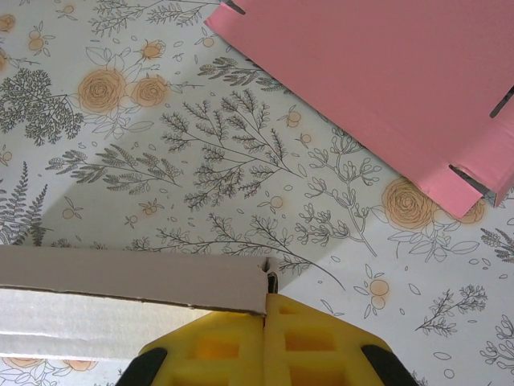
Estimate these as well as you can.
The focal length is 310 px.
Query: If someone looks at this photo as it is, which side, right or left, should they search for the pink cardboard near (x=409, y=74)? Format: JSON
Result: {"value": "right"}
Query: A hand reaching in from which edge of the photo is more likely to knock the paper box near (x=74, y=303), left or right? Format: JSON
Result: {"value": "left"}
